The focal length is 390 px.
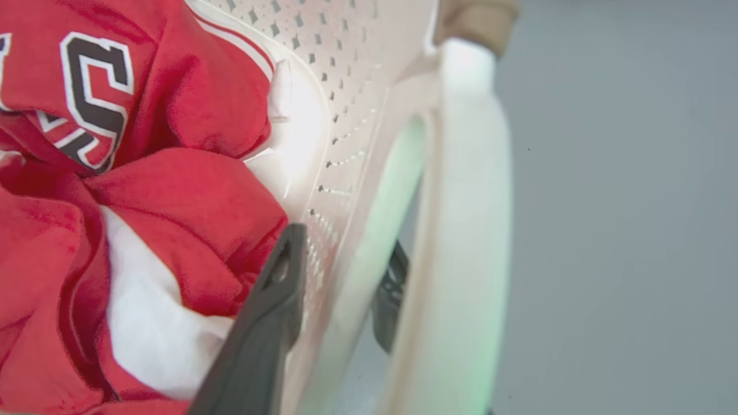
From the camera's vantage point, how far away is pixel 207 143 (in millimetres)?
185

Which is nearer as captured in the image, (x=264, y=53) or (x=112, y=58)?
(x=112, y=58)

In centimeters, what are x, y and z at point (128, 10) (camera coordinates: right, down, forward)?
(-10.4, -8.6, 15.6)

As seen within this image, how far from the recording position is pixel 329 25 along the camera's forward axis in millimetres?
198

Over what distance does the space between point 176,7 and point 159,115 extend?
50 mm

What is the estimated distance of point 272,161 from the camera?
0.744 feet

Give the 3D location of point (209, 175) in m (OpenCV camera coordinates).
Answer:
(-0.072, -0.014, 0.167)

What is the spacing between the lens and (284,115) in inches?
9.18

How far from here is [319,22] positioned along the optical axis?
20.2 centimetres

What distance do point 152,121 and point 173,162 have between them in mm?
30

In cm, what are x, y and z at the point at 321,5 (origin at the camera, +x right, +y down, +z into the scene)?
(-2.4, -10.2, 19.3)

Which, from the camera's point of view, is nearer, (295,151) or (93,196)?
(93,196)

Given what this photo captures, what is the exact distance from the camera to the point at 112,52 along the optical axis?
155 mm

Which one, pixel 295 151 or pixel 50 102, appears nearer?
pixel 50 102

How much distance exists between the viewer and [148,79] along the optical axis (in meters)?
0.167

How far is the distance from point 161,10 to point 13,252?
0.119m

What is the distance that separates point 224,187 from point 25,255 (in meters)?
0.078

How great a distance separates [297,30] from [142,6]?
0.082 meters

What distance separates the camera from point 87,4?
5.85 inches

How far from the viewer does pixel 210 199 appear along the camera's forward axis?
0.538 ft

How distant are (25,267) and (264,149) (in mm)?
131
